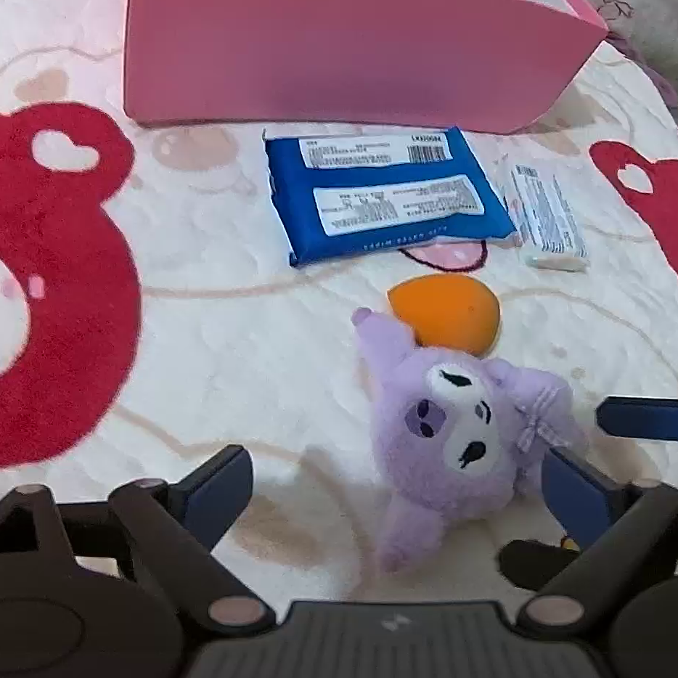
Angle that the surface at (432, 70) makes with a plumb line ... 3°
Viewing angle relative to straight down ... 31°
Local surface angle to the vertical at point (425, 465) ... 68°
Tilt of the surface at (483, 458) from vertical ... 83°
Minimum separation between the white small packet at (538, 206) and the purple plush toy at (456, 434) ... 3 inches
